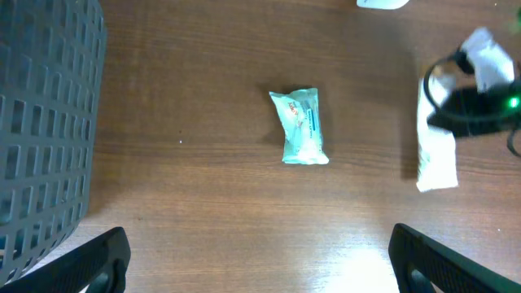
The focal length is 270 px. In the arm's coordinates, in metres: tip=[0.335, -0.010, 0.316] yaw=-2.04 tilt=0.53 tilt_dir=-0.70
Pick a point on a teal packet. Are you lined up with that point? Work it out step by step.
Teal packet: at (297, 104)
Where the gripper would land: (233, 179)
Error right in the picture ≈ 0.093 m
Error up in the picture ≈ 0.115 m
Picture right, in the arm's axes = (cos(yaw), sin(yaw)) = (cos(-2.04), sin(-2.04)) = (-0.452, -0.892)
Picture up, in the arm's axes = (-sin(yaw), cos(yaw)) = (0.892, -0.452)
Move = error right · picture right + error up · picture up = 0.093 · (-0.452, -0.892) + 0.115 · (0.892, -0.452) = (0.061, -0.135) m
Target = tip + move = (0.335, -0.010) + (0.061, -0.135) = (0.396, -0.145) m
Length of the move = √(0.061² + (-0.135)²) = 0.148 m
Lined up (within 0.02 m)? 0.148 ≥ 0.02, so no
